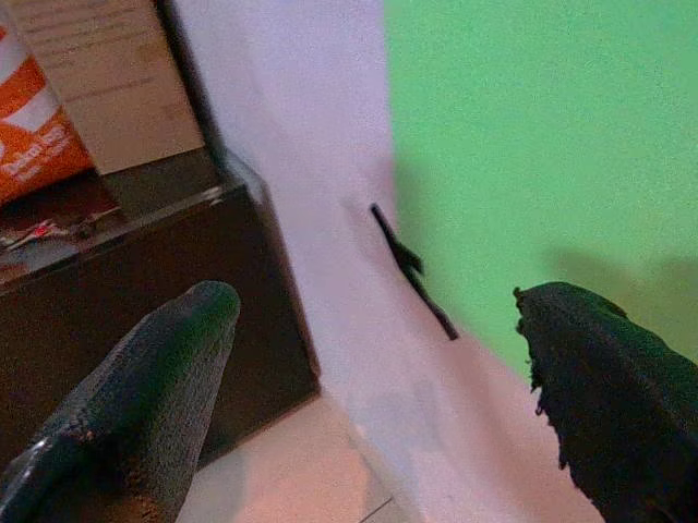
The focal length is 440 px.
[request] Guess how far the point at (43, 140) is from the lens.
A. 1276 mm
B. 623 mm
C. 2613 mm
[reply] B
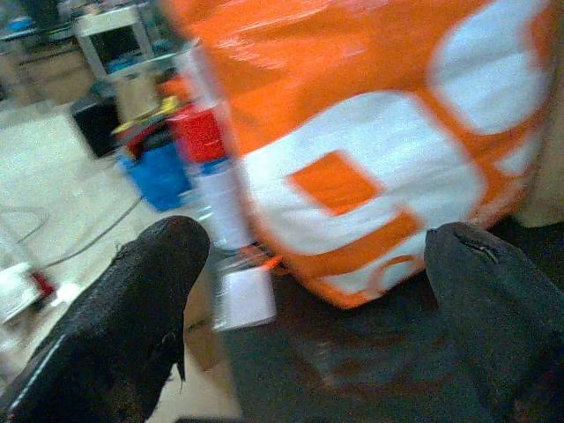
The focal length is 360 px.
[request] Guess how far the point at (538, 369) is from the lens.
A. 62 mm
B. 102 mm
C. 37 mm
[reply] A
